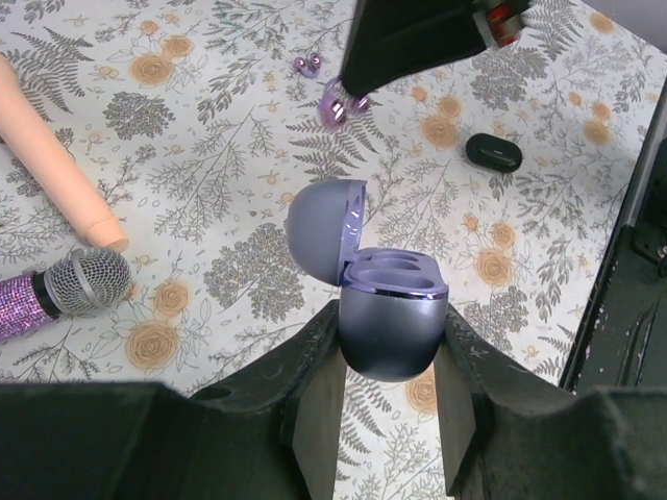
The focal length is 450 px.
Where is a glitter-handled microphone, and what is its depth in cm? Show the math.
Location: (67, 286)
Endpoints: (28, 274), (44, 324)
Size in pixels = sqrt((44 - 28)^2 + (324 - 274)^2) = 52 px
Physical size ≈ 3.8 cm
Distance from the camera = focal length * physical size / size in pixels = 450 * 3.8 / 52 = 32.9 cm
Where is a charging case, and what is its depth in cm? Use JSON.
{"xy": [390, 318], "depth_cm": 10.3}
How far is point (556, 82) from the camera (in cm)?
60.0
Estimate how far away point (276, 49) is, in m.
0.51
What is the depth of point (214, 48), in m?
0.49
